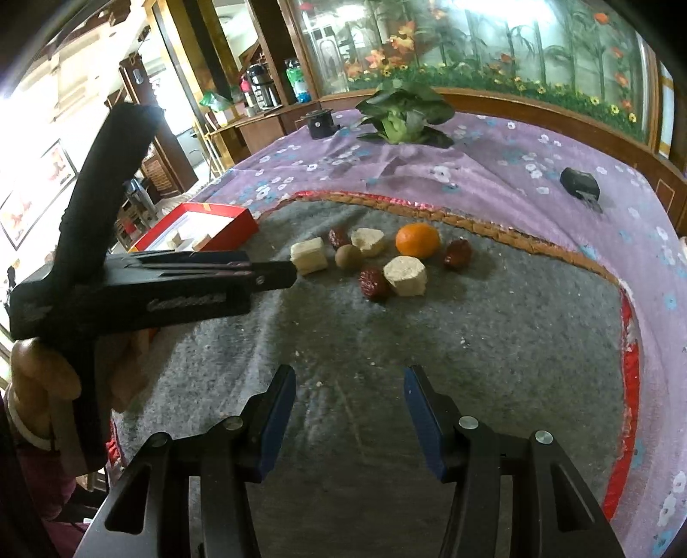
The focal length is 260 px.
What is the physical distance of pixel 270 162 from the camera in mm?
473

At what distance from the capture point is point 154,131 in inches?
2.83

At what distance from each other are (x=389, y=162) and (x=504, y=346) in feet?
0.960

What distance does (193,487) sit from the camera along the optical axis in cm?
12.7

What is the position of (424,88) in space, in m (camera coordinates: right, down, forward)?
(0.117, -0.329, 0.288)

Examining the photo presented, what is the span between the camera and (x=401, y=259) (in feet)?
0.629

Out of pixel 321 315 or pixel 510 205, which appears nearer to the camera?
pixel 321 315

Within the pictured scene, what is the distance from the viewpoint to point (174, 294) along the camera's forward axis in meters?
0.090

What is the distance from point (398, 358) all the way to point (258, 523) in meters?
0.138

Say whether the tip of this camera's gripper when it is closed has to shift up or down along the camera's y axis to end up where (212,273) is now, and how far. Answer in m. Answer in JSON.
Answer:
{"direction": "up", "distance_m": 0.051}

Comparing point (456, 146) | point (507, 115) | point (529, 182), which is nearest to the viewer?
point (529, 182)

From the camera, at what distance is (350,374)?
0.531 feet

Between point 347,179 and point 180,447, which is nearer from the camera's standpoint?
point 180,447

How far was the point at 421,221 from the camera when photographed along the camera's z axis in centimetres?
22.9

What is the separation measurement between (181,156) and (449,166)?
4.052m

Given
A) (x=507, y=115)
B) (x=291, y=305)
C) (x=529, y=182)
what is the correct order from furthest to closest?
(x=507, y=115) → (x=529, y=182) → (x=291, y=305)

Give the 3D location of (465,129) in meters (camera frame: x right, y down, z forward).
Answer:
(0.233, -0.346, 0.398)

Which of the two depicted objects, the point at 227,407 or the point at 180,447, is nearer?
the point at 180,447

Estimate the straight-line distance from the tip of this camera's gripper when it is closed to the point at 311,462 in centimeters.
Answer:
5.7

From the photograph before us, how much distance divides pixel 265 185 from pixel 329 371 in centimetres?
35.7

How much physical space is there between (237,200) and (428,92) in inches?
13.93

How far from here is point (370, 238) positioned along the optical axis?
21.4 centimetres

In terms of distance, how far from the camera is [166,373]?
0.626 feet

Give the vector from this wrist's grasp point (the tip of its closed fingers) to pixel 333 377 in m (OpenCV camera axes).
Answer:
(-0.010, 0.009, 0.033)

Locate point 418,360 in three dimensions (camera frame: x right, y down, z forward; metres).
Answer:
(0.045, 0.034, 0.158)

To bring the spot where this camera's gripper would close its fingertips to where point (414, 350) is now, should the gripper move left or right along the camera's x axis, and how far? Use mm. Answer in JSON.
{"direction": "right", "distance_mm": 42}

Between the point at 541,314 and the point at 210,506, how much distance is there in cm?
20.5
